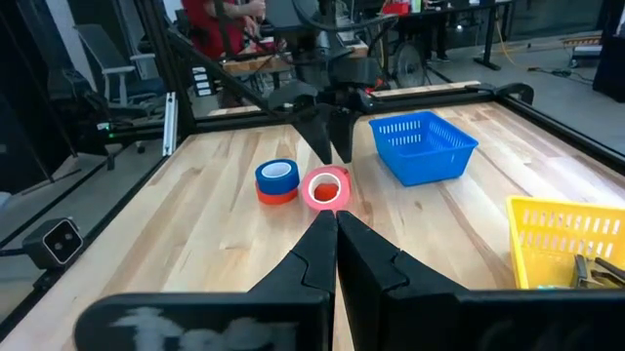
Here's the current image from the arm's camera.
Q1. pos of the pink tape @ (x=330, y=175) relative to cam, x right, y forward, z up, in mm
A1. (26, 436, 0)

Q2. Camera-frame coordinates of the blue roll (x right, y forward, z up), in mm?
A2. (-50, 460, 4)

